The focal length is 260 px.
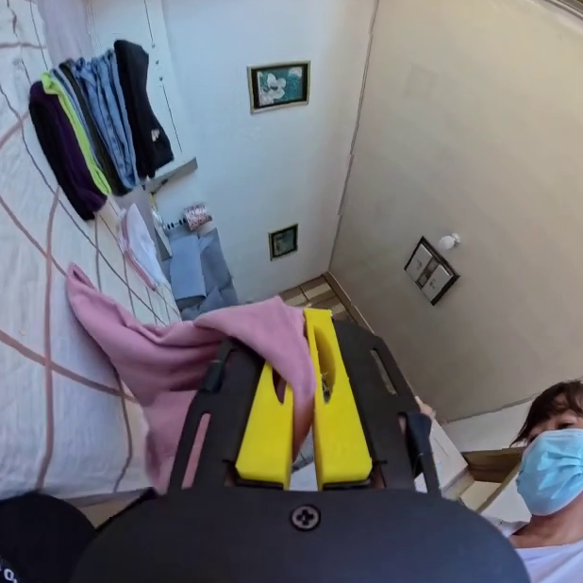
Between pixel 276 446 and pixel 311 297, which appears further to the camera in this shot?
pixel 311 297

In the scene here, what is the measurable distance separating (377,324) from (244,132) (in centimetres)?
321.0

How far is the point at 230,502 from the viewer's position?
45mm

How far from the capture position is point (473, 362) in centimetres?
244.8

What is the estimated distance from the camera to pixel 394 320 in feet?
11.689

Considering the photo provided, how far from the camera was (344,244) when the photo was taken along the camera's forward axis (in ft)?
13.069

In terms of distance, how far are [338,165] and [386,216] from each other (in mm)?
878

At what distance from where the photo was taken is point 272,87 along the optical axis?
6.569ft

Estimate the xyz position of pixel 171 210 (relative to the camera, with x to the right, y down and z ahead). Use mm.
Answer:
(-1195, -820, 2432)

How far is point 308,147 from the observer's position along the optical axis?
270.0 cm

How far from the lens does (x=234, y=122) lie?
2.107 m

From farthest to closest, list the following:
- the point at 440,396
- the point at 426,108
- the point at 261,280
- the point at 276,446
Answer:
the point at 261,280, the point at 440,396, the point at 426,108, the point at 276,446

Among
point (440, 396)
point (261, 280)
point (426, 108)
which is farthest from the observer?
point (261, 280)

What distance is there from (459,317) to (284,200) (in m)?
2.398

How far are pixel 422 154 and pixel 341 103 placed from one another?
1032 millimetres

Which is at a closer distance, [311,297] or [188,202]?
[188,202]

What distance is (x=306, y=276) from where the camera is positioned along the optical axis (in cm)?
459.3

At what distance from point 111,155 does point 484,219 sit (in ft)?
7.959

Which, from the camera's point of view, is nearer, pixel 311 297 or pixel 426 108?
pixel 426 108

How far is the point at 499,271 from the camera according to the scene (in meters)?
1.843

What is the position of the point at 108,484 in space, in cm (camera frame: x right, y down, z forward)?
(-29.2, 29.4, 28.2)

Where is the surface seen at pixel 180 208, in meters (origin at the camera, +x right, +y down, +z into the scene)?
(-1.112, -0.845, 2.478)

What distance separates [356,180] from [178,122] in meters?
2.176
